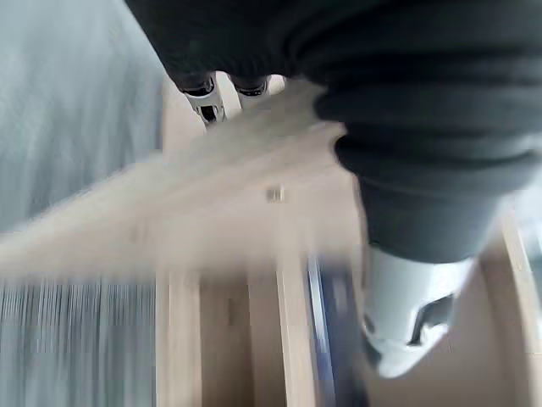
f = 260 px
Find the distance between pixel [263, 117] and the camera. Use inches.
About 3.9 inches.
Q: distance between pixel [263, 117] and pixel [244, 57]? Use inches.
About 1.0 inches.
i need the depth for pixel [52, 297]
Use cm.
About 54.9 centimetres.
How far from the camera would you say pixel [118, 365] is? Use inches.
25.1 inches.
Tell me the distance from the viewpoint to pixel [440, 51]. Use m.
Somewhere near 0.039 metres.
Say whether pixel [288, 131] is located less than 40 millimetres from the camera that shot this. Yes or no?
no
